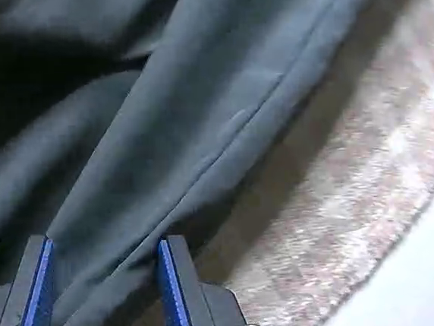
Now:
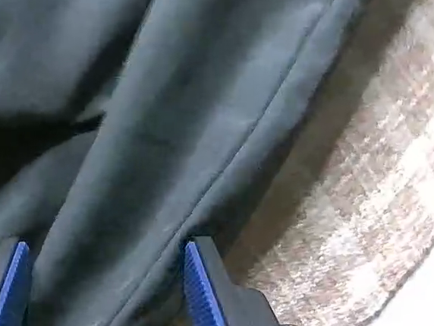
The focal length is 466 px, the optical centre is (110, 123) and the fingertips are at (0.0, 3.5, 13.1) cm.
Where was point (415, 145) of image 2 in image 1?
[398, 132]
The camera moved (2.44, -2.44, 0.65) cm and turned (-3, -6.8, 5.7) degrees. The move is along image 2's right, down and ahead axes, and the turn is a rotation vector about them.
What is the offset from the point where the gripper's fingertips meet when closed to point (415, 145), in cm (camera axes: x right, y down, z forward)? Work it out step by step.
In image 1: (398, 132)
Lens distortion: too large to triangulate
Estimated depth ~ 13.6 cm
Right of the camera ~ 10.5 cm
Down from the camera ~ 0.7 cm
From the fingertips = (right, down, depth) - fingertips = (10.5, 0.7, 13.6) - (0.0, 3.5, 13.1) = (10.5, -2.8, 0.5) cm
Between the fingers? no
